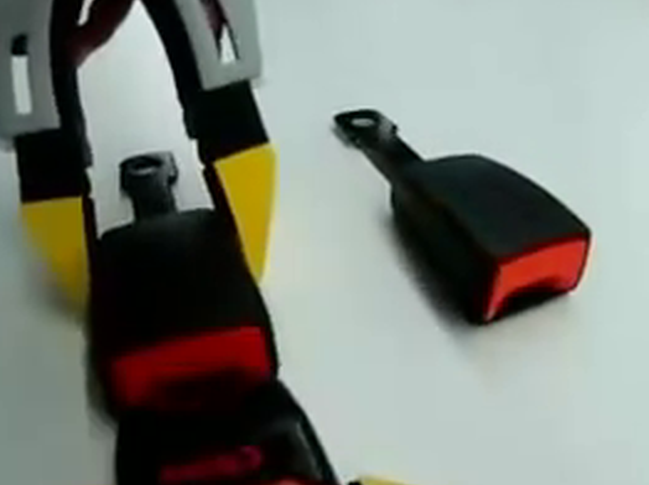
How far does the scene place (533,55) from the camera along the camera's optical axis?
1.312 ft

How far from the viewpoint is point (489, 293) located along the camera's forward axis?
0.531 ft

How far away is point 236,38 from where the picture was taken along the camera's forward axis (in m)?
0.163

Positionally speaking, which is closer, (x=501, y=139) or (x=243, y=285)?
(x=243, y=285)

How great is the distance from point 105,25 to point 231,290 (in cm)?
11.7

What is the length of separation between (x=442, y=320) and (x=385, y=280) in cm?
2.7

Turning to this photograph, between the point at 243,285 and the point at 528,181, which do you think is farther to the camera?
the point at 528,181

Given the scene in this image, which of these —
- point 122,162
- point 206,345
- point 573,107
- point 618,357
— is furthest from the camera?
point 573,107

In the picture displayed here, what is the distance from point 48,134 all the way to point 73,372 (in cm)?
7.9

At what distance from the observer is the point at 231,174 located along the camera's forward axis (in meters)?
0.170

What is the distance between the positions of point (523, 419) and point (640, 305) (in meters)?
0.080

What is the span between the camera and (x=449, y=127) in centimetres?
28.6

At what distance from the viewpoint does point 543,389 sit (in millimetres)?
152

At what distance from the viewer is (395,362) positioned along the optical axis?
0.530ft

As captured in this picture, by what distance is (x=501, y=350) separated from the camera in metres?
0.165

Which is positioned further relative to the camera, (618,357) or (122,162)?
(122,162)

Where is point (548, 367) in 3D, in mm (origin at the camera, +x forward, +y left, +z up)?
(159, -76, -40)

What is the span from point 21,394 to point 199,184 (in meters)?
0.129

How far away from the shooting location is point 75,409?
14.2cm

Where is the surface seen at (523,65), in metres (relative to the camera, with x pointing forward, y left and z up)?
(0.376, -0.162, 0.137)

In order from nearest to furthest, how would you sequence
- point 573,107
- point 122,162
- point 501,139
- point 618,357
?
point 618,357 < point 122,162 < point 501,139 < point 573,107

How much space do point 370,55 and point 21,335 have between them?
1.028 feet

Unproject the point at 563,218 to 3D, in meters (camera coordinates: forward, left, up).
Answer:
(0.172, -0.085, 0.009)
